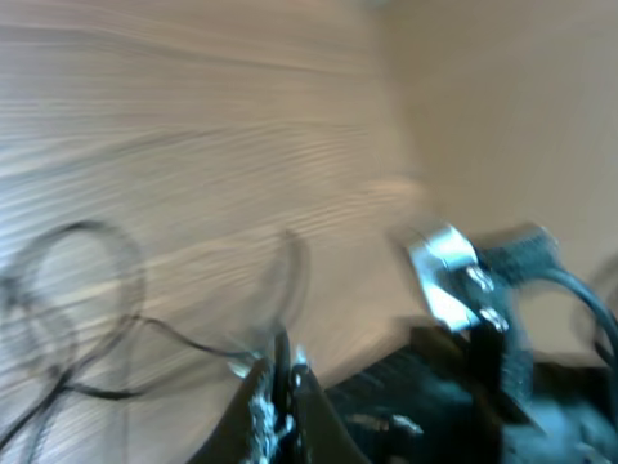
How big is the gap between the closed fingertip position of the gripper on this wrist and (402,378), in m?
0.12

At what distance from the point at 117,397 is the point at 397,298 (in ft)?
1.64

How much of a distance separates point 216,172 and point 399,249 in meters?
0.42

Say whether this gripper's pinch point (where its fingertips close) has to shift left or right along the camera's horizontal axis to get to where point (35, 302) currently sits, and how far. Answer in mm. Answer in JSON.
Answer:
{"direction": "left", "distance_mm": 197}

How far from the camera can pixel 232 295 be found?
1.463 ft

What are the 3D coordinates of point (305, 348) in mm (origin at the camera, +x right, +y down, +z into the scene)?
(-5, 145, 522)

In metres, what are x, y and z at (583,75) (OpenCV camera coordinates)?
(0.456, -0.260, 0.715)

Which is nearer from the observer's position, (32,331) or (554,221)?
(32,331)

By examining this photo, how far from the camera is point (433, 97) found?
863 mm

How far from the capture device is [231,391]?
1.384 ft

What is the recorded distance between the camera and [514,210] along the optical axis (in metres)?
0.83

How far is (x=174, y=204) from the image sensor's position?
40.9 centimetres

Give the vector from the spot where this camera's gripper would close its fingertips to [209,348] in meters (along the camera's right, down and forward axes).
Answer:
(-0.093, 0.082, 0.315)

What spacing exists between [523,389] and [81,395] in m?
0.30

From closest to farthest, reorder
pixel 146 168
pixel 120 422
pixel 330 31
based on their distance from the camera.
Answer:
pixel 120 422
pixel 146 168
pixel 330 31

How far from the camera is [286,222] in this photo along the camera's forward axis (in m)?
0.54

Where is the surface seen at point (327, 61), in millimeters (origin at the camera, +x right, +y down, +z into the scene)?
(30, -282, 694)

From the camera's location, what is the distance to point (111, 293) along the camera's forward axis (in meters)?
0.34

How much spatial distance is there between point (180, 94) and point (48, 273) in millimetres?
231

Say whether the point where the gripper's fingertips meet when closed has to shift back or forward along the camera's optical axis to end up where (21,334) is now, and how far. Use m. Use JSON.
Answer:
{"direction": "forward", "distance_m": 0.192}

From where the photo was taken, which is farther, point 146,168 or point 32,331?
point 146,168

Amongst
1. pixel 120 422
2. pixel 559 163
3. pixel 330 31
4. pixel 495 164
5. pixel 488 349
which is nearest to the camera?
pixel 488 349

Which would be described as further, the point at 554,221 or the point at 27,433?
the point at 554,221

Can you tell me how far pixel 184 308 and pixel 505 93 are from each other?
70.0cm

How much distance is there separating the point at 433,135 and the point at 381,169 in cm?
18.7

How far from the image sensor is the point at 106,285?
0.34 m

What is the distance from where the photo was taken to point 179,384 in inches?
14.86
